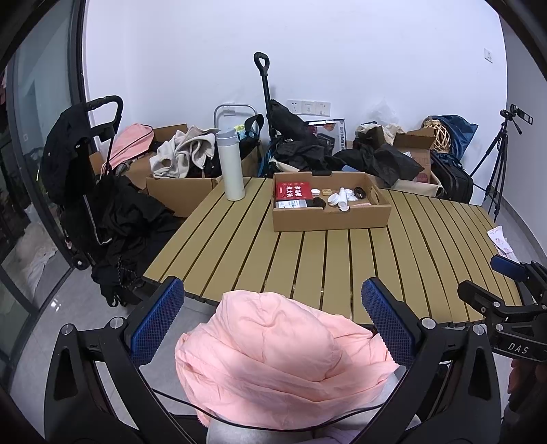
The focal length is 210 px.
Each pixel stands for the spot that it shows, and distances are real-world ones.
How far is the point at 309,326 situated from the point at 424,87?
1.329 meters

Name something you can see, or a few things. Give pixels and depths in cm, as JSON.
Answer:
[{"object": "white flask", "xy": [231, 166], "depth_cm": 60.1}, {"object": "pink padded jacket", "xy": [284, 359], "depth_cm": 22.4}, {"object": "red box", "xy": [293, 190], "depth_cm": 62.8}, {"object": "shallow cardboard tray", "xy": [330, 213], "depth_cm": 49.6}, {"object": "slatted table", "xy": [308, 260], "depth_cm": 45.5}]

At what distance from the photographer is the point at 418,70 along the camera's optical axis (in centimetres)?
74.9

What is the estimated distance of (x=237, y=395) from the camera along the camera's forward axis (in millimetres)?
199

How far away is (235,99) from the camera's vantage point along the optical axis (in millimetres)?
1139

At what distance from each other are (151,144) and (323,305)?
1411mm

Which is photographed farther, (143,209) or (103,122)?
(103,122)

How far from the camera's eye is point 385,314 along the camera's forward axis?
78 millimetres

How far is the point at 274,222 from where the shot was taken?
1.688 ft

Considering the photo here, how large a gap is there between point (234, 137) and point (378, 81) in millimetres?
935

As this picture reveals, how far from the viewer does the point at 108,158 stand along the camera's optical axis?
0.847 metres

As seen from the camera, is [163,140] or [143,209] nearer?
[143,209]

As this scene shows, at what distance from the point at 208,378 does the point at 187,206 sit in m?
0.776

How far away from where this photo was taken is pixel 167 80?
1.116 meters

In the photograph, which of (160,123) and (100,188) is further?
(160,123)

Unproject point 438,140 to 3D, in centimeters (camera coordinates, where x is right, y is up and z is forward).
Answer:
(92.1, 42.7, 83.6)

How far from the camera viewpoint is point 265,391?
0.196 metres

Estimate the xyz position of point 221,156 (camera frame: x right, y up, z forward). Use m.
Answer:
(-0.145, 0.176, 0.585)
